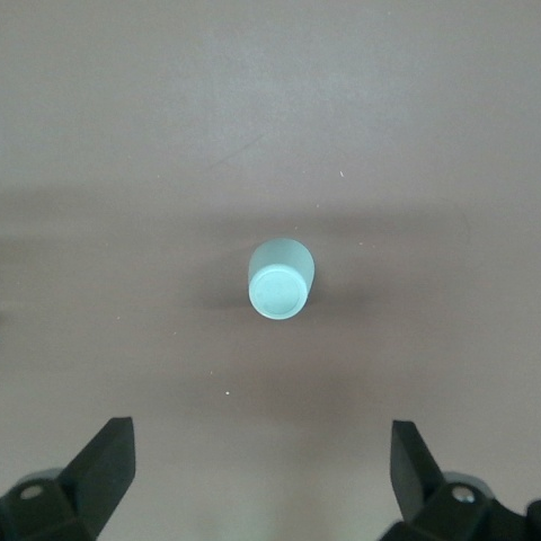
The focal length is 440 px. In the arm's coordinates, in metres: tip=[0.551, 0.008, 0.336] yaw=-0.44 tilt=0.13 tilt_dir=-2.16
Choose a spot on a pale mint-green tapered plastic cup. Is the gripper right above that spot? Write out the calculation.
Pale mint-green tapered plastic cup: pixel (282, 269)
Spot straight below the gripper: (286, 269)
Error right in the picture ≈ -0.004 m
Error up in the picture ≈ 0.000 m
Picture right, in the arm's axes = (cos(yaw), sin(yaw)) = (cos(-0.44), sin(-0.44)) = (0.905, -0.426)
Picture up, in the arm's axes = (-sin(yaw), cos(yaw)) = (0.426, 0.905)
Move = error right * picture right + error up * picture up = -0.004 * (0.905, -0.426) + 0.000 * (0.426, 0.905) = (-0.004, 0.002) m
Target = tip + move = (0.551, 0.008) + (-0.004, 0.002) = (0.547, 0.010) m
Length of the move = sqrt((-0.004)^2 + 0.002^2) = 0.004 m
Lined up (within 0.02 m)? 0.004 < 0.02, so yes
